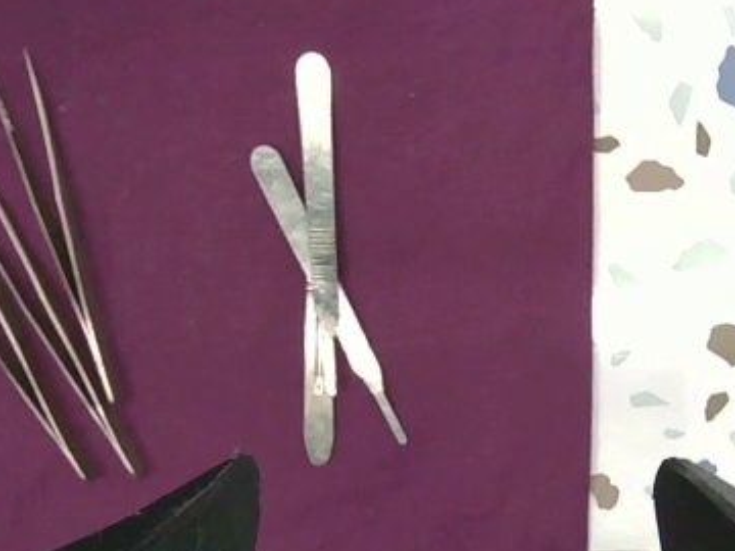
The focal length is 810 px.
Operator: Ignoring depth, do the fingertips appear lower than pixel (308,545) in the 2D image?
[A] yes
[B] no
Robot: B
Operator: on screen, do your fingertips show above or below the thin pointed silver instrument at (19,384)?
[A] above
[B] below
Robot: B
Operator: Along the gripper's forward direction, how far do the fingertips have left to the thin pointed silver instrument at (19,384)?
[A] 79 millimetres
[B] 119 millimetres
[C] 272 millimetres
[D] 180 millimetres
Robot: B
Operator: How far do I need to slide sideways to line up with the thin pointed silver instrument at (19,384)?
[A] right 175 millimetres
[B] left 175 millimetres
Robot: B
